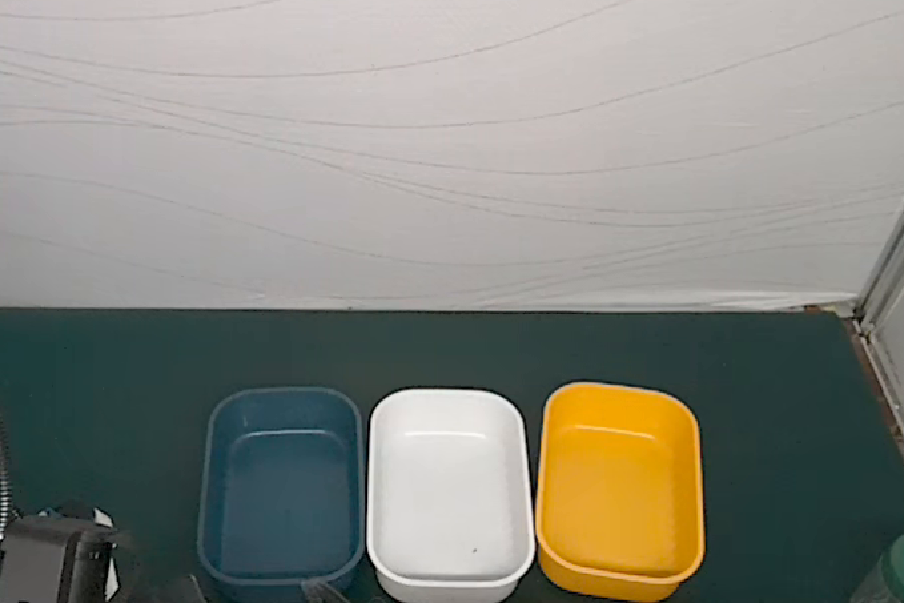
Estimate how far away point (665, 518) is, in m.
1.04
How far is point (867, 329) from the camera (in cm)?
127.0
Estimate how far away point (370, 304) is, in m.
1.26
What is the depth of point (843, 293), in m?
1.27
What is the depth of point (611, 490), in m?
1.06
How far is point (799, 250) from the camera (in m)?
1.21
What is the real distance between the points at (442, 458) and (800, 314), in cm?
54.4
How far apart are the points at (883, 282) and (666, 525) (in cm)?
47.1
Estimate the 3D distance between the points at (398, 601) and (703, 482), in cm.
33.3
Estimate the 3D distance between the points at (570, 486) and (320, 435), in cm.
28.1
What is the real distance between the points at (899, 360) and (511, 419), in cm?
55.9
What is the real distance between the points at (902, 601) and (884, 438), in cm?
30.5
